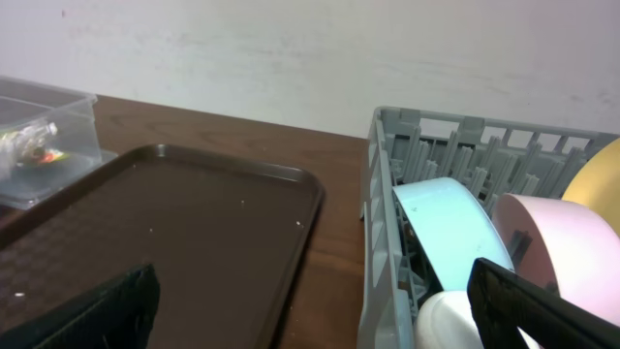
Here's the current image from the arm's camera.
distance from fingertips to the black tray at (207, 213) (metres): 0.302
